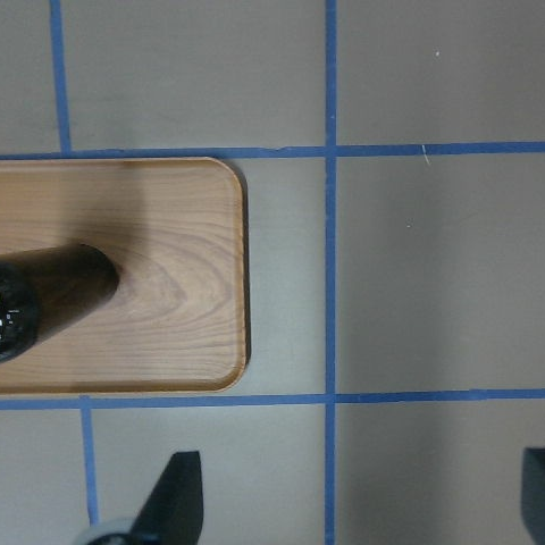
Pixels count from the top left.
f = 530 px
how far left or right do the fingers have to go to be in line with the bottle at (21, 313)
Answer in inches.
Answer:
Left by 8.2 in
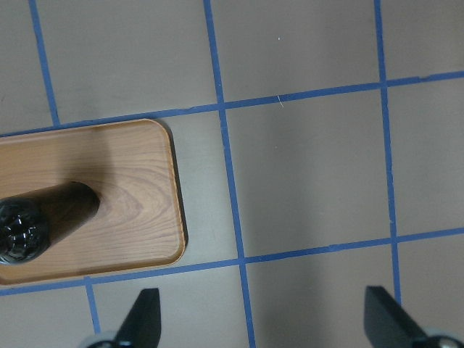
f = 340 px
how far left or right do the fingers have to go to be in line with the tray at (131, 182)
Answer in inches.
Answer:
Left by 6.7 in
